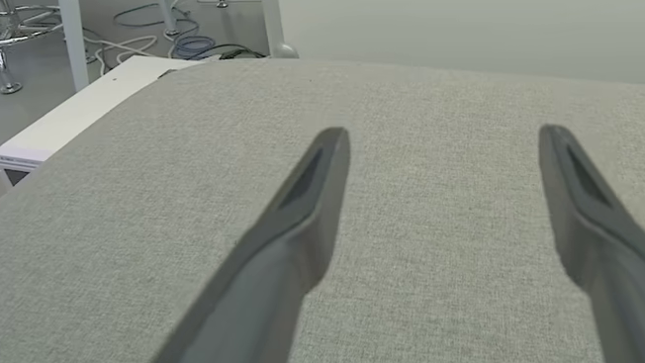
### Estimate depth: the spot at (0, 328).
31 centimeters

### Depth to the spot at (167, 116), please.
48 centimeters

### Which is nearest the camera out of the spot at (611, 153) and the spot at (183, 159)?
the spot at (611, 153)

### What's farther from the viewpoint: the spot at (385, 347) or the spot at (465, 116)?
the spot at (465, 116)

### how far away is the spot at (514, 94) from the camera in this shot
43 centimeters

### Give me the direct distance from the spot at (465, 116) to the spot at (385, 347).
22 centimeters

